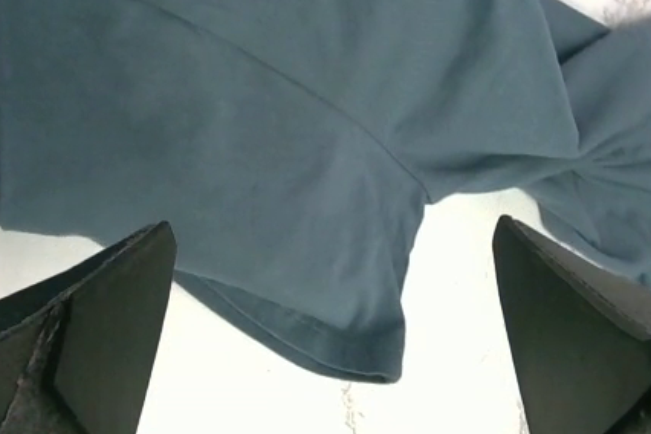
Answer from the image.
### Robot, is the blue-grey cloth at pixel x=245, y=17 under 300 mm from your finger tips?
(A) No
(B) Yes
(B)

